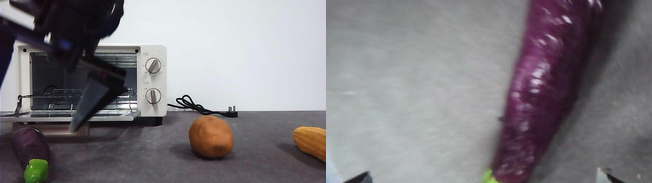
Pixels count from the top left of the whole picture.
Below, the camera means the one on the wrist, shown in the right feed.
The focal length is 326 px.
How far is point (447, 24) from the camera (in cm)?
19.8
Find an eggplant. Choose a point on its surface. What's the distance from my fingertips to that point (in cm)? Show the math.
Where the fingertips would meet: at (488, 180), depth ≈ 13.4 cm
Eggplant: at (556, 54), depth ≈ 15.1 cm
Ahead = object depth - fingertip depth = 15.1 - 13.4 = 1.7 cm
Right of the fingertips ≈ 3.1 cm
Down from the fingertips ≈ -5.5 cm
Total distance = √(ahead² + right² + down²) = √(1.7² + 3.1² + (-5.5)²) = 6.5 cm
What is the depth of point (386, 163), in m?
0.212
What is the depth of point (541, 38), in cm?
15.2
